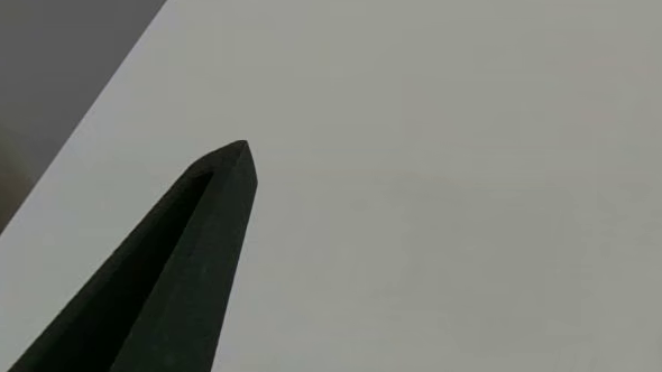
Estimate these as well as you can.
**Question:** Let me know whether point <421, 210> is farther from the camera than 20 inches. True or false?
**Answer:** false

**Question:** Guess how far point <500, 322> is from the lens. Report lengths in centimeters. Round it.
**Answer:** 32

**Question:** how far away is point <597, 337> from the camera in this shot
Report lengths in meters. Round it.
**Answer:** 0.31

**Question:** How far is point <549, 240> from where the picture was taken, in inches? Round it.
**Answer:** 14

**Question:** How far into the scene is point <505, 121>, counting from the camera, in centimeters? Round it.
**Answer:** 43

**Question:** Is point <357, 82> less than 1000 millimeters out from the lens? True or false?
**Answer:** true

